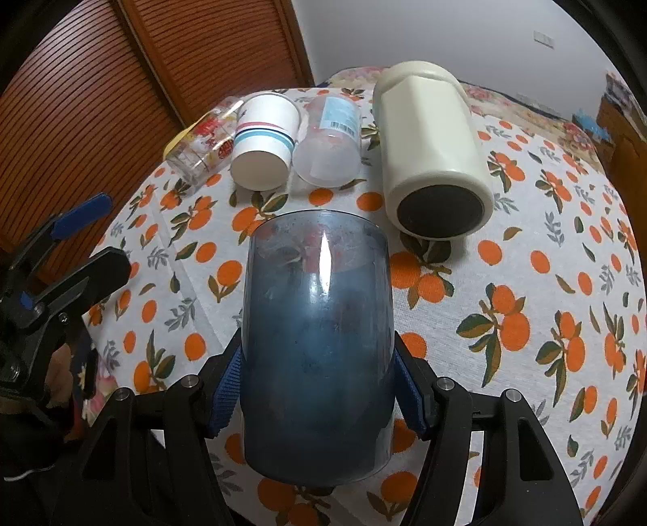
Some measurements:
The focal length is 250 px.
**What is the distance between the camera and the blue translucent cup at (320, 324)? I need it in millimetres. Just the number.**
77

**Which one's nearer, the spot at (342, 273) or the spot at (195, 240)?**
spot at (342, 273)

**Estimate the extra distance from the camera to the spot at (419, 309) compared with the spot at (392, 334). I need it in millimetres. Just the number.**
50

